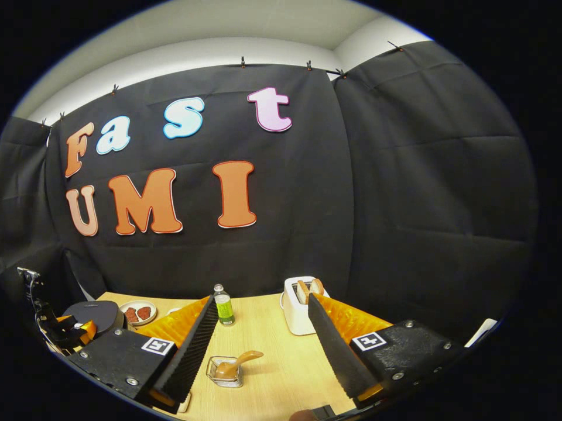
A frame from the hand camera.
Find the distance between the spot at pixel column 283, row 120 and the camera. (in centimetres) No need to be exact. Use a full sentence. Relative to the camera, the spot at pixel column 283, row 120 sits at a depth of 76 centimetres.
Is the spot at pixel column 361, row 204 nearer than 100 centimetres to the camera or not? Yes
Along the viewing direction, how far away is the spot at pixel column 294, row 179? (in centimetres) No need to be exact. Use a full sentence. The spot at pixel column 294, row 179 lies at roughly 80 centimetres from the camera.
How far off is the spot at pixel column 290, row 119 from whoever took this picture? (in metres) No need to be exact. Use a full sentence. The spot at pixel column 290, row 119 is at a depth of 0.77 metres.
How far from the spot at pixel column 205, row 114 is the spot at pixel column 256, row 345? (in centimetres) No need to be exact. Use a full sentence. The distance from the spot at pixel column 256, row 345 to the spot at pixel column 205, row 114 is 103 centimetres.
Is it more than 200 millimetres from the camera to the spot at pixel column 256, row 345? Yes
